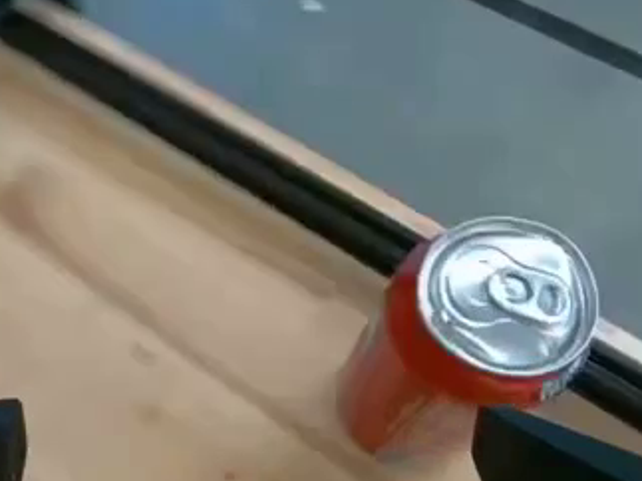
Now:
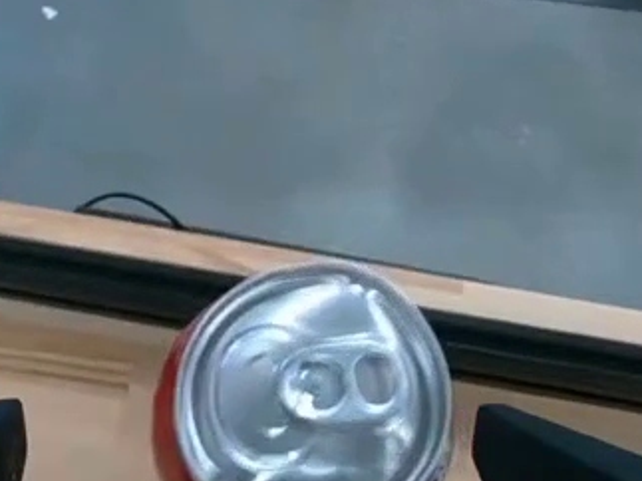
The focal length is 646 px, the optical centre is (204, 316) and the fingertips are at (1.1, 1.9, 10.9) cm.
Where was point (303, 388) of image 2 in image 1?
[505, 288]
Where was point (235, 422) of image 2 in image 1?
[457, 291]
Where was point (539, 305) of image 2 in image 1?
out of view
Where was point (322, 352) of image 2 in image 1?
[523, 272]
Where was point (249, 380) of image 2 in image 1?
[473, 271]
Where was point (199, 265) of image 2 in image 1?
[413, 229]
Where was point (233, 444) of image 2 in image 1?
[451, 303]
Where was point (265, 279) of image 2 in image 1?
[499, 221]
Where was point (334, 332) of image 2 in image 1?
[533, 264]
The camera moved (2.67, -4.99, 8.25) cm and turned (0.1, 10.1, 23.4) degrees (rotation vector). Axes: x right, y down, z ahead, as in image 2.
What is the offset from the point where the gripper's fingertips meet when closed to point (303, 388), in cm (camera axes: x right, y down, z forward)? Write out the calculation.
Same point in image 1: (505, 288)
Lens distortion: small
Without the rotation = (505, 288) rotated by (-0.1, -10.1, -23.4) degrees = (346, 203)
Disparity in y = 203 - 388 = -185 px
Pixels from centre = 203 - 316 = -113 px
Depth = (focal length · move down - pixels from centre · move ahead) / disparity = (646 · (-4.99) - (-113) · 8.25) / (-185) = (-3223.54 - (-932.25)) / (-185) = -2291.29 / (-185) = 12.4 cm
Right of the camera = (x - centre x) · depth / focal length = (303 - 204) · 12.4 / 646 = 1.9 cm
Down from the camera = (y - centre y) · depth / focal length = (388 - 316) · 12.4 / 646 = 1.4 cm
Offset = (right, down, depth) - fingertips = (1.9, 1.4, 12.4) - (1.1, 1.9, 10.9) = (0.8, -0.5, 1.5) cm
Would closing now pinch that exact spot? no
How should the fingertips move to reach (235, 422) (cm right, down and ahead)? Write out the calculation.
Same point in image 1: (457, 291)
Lens distortion: small
Without the rotation = (457, 291) rotated by (-0.1, -10.1, -23.4) degrees = (307, 222)
Disparity in y = 222 - 422 = -200 px
Pixels from centre = 222 - 316 = -94 px
Depth = (focal length · move down - pixels from centre · move ahead) / disparity = (646 · (-4.99) - (-94) · 8.25) / (-200) = (-3223.54 - (-775.5)) / (-200) = -2448.04 / (-200) = 12.2 cm
Right of the camera = (x - centre x) · depth / focal length = (235 - 204) · 12.2 / 646 = 0.6 cm
Down from the camera = (y - centre y) · depth / focal length = (422 - 316) · 12.2 / 646 = 2.0 cm
Offset = (right, down, depth) - fingertips = (0.6, 2.0, 12.2) - (1.1, 1.9, 10.9) = (-0.5, 0.1, 1.3) cm
Would closing now pinch that exact spot? maybe
